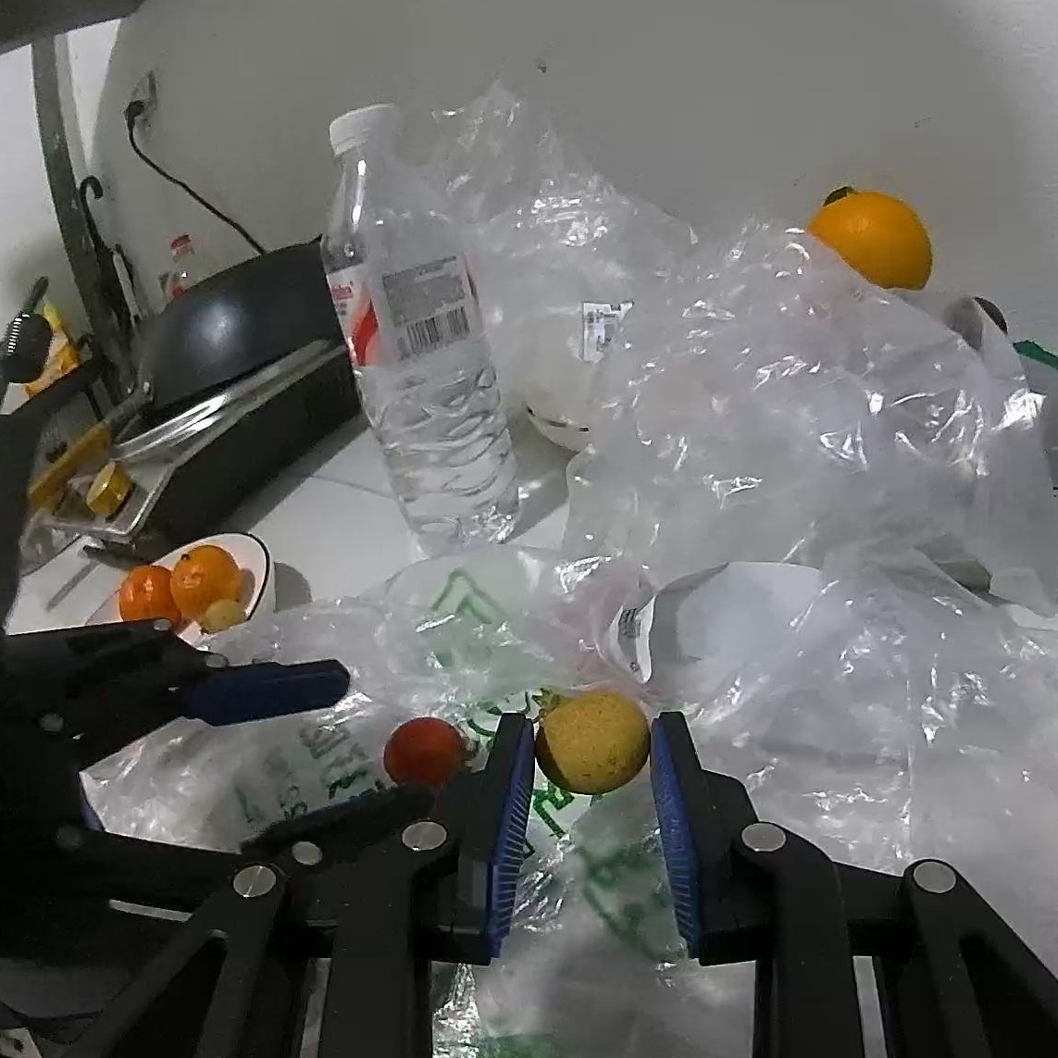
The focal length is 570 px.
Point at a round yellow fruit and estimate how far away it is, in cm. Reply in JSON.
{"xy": [595, 735], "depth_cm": 11.7}
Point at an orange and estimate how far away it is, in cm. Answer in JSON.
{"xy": [873, 230], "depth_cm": 29.6}
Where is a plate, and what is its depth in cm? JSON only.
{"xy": [251, 555], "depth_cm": 28.6}
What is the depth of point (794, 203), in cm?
39.0
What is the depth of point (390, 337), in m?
0.21
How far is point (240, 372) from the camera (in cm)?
40.3
